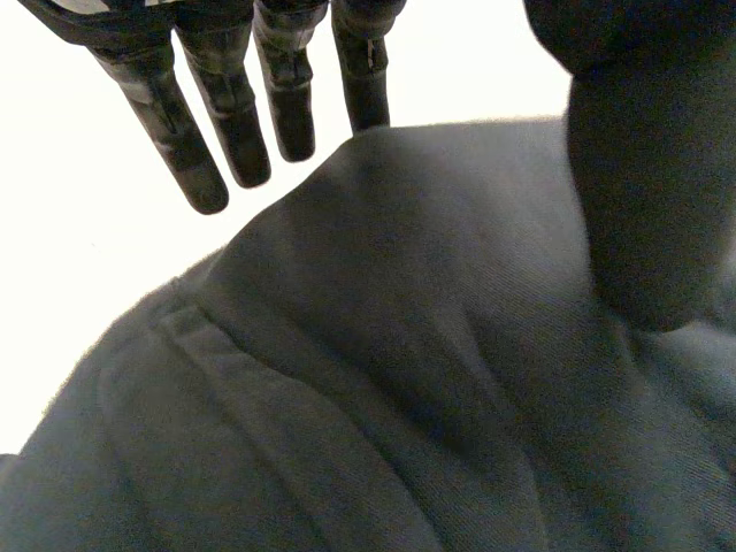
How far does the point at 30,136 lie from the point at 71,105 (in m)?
0.060

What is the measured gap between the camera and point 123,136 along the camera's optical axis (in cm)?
56.3

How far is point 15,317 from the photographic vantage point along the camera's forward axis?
490mm

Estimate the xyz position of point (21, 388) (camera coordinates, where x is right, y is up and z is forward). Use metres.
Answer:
(-0.383, -0.119, 0.493)

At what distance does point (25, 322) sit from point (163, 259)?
0.541 ft

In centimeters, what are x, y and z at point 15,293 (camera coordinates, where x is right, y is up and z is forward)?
(-38.8, -1.5, 49.1)

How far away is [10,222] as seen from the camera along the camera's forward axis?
488 mm

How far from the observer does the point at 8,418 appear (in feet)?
1.593

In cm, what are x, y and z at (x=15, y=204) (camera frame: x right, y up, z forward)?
(-38.9, 8.3, 49.2)

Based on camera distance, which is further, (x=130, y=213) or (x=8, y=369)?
(x=130, y=213)

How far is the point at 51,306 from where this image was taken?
512 mm

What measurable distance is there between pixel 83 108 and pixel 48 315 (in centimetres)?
24.8

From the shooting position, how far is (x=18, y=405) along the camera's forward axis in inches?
19.34

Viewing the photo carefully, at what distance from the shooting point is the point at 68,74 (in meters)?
0.525

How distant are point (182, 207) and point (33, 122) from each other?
182 millimetres

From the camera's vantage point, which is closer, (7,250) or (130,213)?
(7,250)

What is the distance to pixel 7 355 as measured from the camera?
48.6cm

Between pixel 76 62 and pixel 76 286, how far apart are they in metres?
0.266

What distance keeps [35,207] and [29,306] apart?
111 mm

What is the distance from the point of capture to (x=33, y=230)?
502mm
